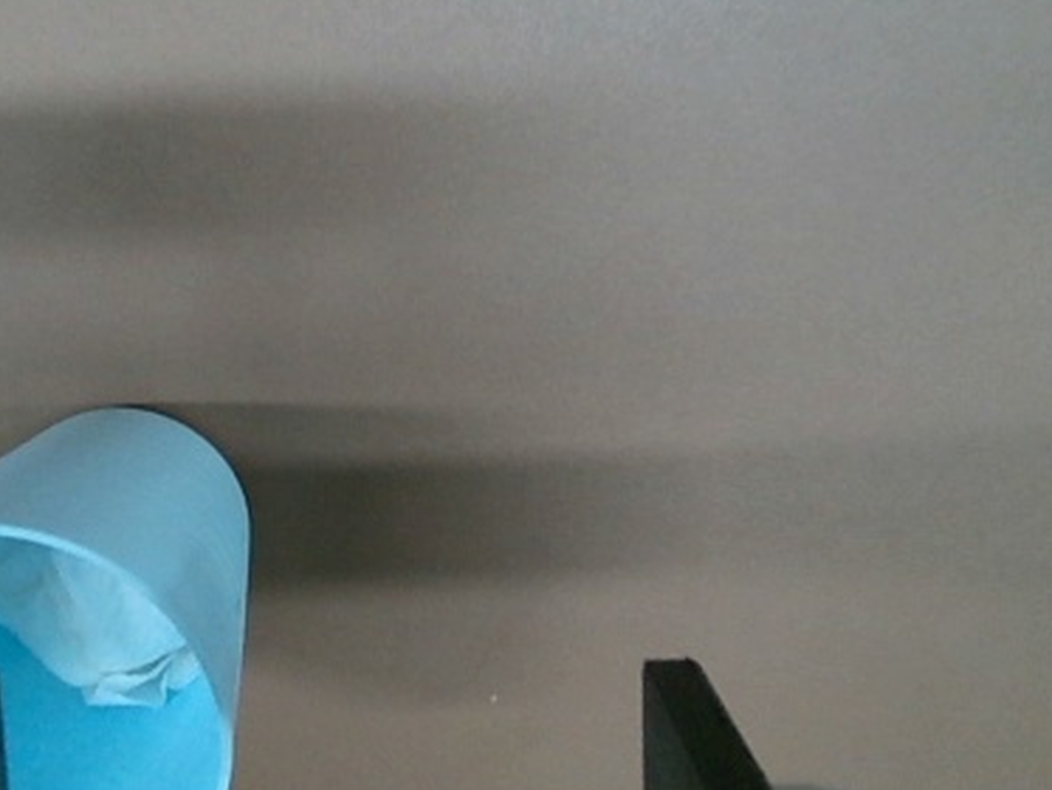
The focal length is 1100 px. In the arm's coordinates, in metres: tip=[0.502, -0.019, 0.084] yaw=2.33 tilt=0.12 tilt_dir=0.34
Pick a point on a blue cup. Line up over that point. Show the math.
Blue cup: pixel (119, 785)
Going straight down, the gripper lands at: (367, 448)
Error right in the image ≈ -0.045 m
Error up in the image ≈ -0.049 m
Image right, in the arm's axes = (cos(yaw), sin(yaw)) = (cos(2.33), sin(2.33)) = (-0.688, 0.725)
Image up, in the arm's axes = (-sin(yaw), cos(yaw)) = (-0.725, -0.688)
Move = error right * image right + error up * image up = -0.045 * (-0.688, 0.725) + (-0.049) * (-0.725, -0.688) = (0.066, 0.001) m
Goal = tip + move = (0.502, -0.019) + (0.066, 0.001) = (0.568, -0.018) m
Length of the move = sqrt(0.066^2 + 0.001^2) = 0.066 m
Lined up before moving (within 0.02 m)? 0.066 >= 0.02, so no
